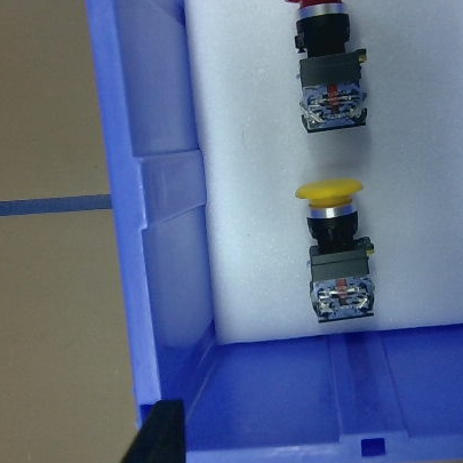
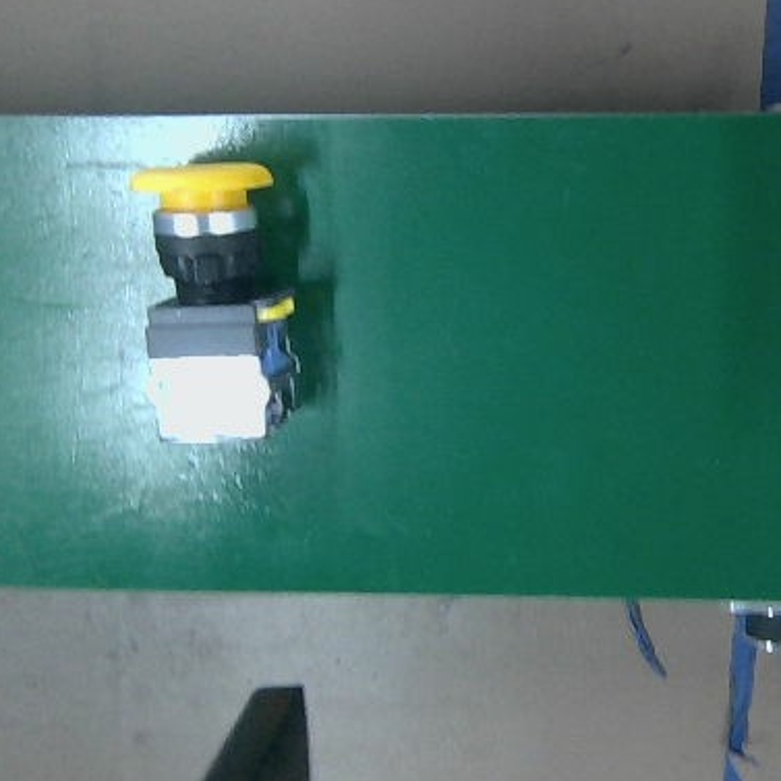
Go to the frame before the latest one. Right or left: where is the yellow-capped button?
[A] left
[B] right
B

